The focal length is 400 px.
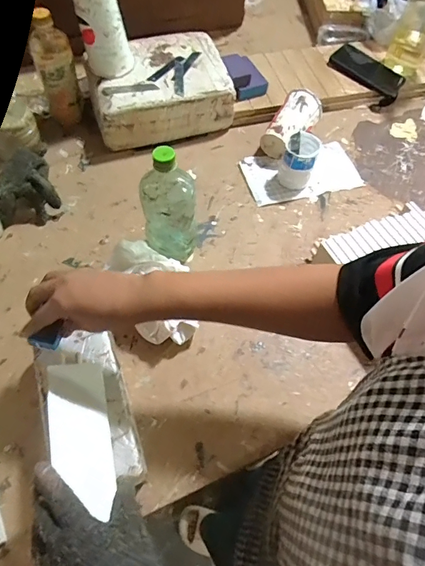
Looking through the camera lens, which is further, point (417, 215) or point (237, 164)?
point (237, 164)

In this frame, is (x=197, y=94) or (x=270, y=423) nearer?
(x=270, y=423)

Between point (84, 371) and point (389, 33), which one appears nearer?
point (84, 371)

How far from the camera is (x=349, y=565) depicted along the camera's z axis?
0.757ft

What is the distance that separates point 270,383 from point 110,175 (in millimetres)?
500

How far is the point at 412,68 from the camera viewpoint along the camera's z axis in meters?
0.964

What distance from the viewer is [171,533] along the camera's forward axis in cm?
115.2

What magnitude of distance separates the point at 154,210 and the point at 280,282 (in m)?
0.248

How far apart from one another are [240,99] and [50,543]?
0.826 metres

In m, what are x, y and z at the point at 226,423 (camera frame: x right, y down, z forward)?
(0.019, 0.189, 0.542)

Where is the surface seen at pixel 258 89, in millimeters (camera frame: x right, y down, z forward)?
(98, -413, 856)

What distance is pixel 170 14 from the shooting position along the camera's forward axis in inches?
39.95

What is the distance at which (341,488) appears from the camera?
10.40 inches

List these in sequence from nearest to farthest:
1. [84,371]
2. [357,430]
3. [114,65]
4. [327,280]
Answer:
[357,430] < [327,280] < [84,371] < [114,65]

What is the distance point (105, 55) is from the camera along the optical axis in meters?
0.732

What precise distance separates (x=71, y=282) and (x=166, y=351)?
0.220 metres

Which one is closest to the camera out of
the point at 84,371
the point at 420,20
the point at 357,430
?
the point at 357,430

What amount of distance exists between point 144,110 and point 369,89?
0.531m

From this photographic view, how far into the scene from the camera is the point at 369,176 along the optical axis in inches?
32.08

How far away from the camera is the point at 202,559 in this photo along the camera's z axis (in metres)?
1.106

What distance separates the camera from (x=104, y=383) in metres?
0.497

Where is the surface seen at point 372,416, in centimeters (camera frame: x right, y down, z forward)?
(10.4, 8.6, 26.0)

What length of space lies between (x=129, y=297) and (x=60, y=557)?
237 millimetres
